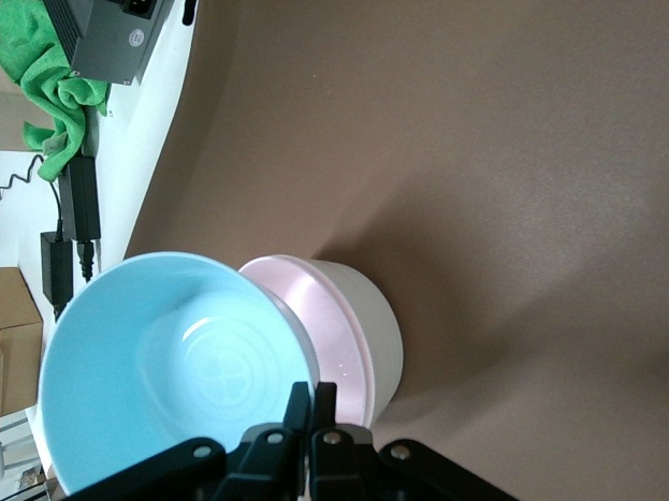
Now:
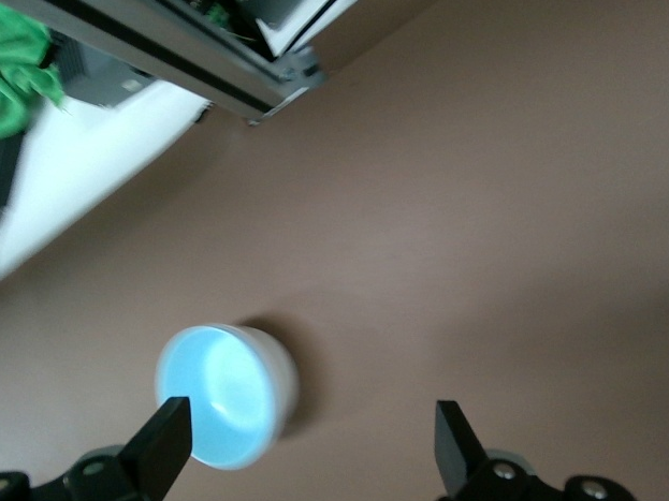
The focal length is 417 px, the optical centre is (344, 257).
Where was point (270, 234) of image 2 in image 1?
[311, 124]
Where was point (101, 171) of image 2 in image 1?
[145, 156]
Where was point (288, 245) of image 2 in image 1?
[336, 126]
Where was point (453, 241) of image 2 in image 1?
out of view
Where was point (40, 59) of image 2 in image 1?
[65, 61]
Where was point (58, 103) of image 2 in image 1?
[103, 110]
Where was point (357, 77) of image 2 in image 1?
out of view
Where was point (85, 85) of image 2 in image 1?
[86, 52]
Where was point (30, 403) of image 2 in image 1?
hidden
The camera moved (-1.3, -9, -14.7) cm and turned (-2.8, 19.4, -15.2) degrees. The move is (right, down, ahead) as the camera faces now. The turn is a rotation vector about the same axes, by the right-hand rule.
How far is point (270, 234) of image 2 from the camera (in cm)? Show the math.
Match in image 1: (311, 124)
Lens distortion: small
Without the rotation = (311, 124) rotated by (2.8, -19.4, 15.2) degrees = (203, 66)
Parallax in y = 66 - 234 = -168 px
Pixels from centre = 66 - 257 = -191 px
Depth = (focal length * move down - pixels from centre * move ahead) / parallax = (417 * (-9) - (-191) * (-14.7)) / (-168) = (-3753 - 2807.7) / (-168) = -6560.7 / (-168) = 39.1 cm
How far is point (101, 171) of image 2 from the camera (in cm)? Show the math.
Match in image 1: (145, 156)
Lens distortion: small
Without the rotation = (145, 156) rotated by (2.8, -19.4, 15.2) degrees = (-25, 20)
Parallax in y = 20 - 171 = -151 px
Pixels from centre = 20 - 257 = -237 px
Depth = (focal length * move down - pixels from centre * move ahead) / parallax = (417 * (-9) - (-237) * (-14.7)) / (-151) = (-3753 - 3483.9) / (-151) = -7236.9 / (-151) = 47.9 cm
